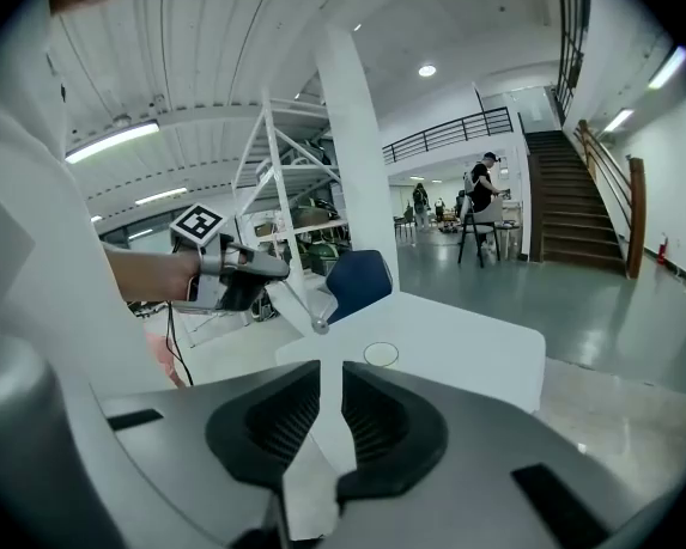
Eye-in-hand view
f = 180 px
(1) How much more distant than the spot at pixel x=316, y=246 is the spot at pixel x=401, y=129?
1) 133 centimetres
2) 700 centimetres
3) 232 centimetres
4) 403 centimetres
Solution: 4)
(2) How much more distant than the spot at pixel x=378, y=260 is the spot at pixel x=437, y=164?
1) 242 centimetres
2) 425 centimetres
Solution: 2)
(3) How much more distant than the spot at pixel x=411, y=355 is the spot at pixel x=217, y=142?
1) 365 centimetres
2) 100 centimetres
3) 191 centimetres
4) 696 centimetres
Solution: 3)
(4) distance from camera to the spot at pixel x=271, y=302?
1) 397 centimetres
2) 132 centimetres
3) 229 centimetres
4) 76 centimetres
Solution: 3)
(5) How long would a straight line from the spot at pixel x=437, y=164 to the spot at pixel x=271, y=302 be?
1) 1074 centimetres
2) 425 centimetres
3) 676 centimetres
Solution: 3)
